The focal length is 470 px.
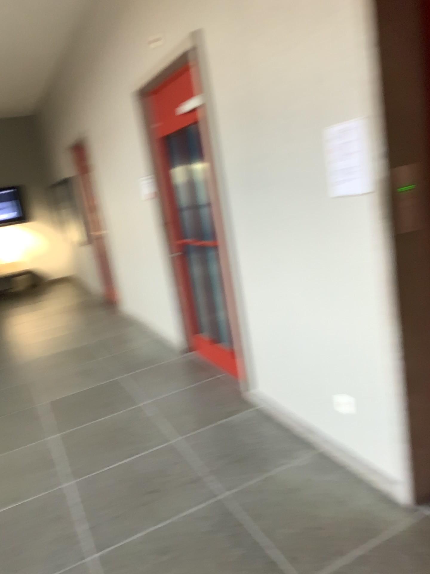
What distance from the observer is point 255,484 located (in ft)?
8.05

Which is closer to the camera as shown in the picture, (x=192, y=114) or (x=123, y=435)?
(x=123, y=435)

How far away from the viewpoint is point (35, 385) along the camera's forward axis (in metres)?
4.37

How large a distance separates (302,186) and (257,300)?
93 centimetres

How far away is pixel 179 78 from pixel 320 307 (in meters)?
2.10

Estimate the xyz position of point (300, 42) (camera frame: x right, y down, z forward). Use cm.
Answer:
(38, -110, 214)

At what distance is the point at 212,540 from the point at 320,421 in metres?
0.94

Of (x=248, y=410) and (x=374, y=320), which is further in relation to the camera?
(x=248, y=410)

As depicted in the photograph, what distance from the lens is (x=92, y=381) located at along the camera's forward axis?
4227 mm

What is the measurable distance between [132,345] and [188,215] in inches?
63.8

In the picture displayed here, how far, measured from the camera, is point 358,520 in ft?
6.92

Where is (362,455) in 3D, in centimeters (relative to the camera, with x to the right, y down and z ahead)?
(75, 87, 242)

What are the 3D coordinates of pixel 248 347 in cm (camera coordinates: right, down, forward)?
(23, 44, 332)

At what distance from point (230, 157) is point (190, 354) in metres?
2.12

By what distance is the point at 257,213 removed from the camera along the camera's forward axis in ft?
9.28

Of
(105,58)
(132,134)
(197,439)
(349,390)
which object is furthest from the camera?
(105,58)

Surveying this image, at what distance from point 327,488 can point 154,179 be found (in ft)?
10.0

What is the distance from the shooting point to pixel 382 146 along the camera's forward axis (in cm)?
180

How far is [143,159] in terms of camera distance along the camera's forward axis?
14.7ft

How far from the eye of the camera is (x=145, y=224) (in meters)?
4.95

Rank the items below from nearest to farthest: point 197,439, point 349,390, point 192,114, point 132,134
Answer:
point 349,390 → point 197,439 → point 192,114 → point 132,134

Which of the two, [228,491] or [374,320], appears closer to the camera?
[374,320]

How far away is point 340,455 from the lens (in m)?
2.56
